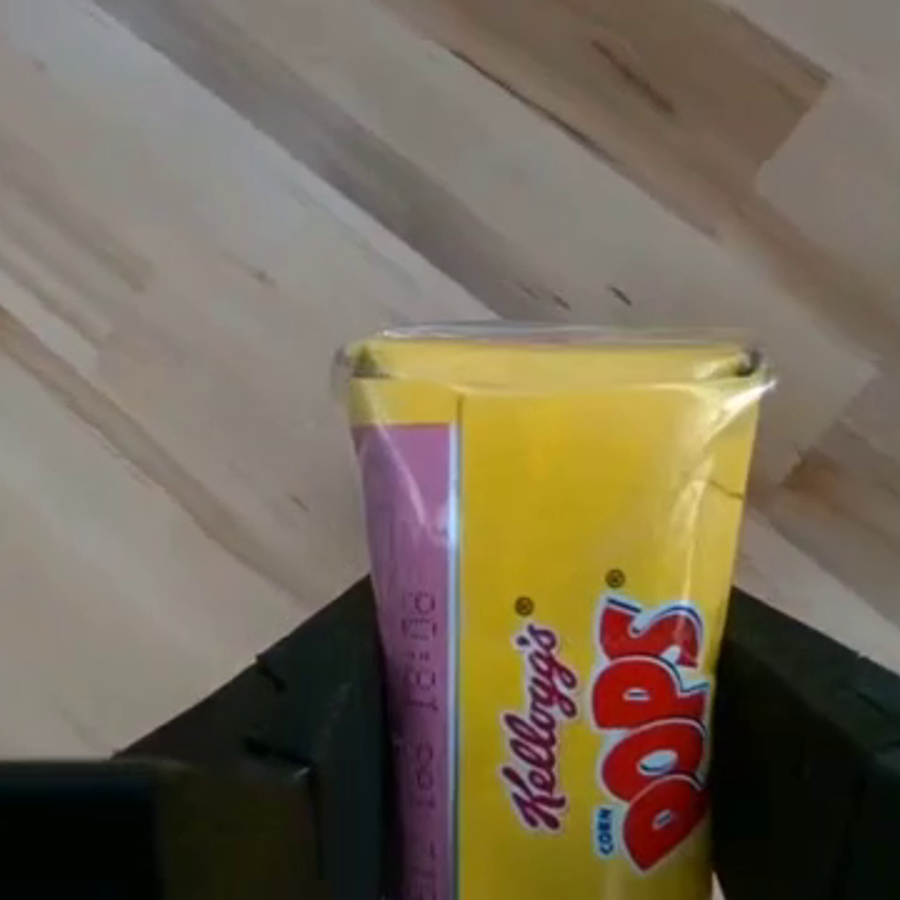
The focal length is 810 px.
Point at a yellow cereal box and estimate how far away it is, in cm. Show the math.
Location: (558, 438)
Edges: (381, 612), (723, 612)
Apparent size = 723 - 381 = 342 px
Real size ≈ 3.3 cm
Depth = focal length × real size / apparent size = 810 × 3.3 / 342 = 7.8 cm
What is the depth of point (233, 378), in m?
0.226
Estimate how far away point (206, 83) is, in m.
0.220
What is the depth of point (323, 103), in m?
0.212
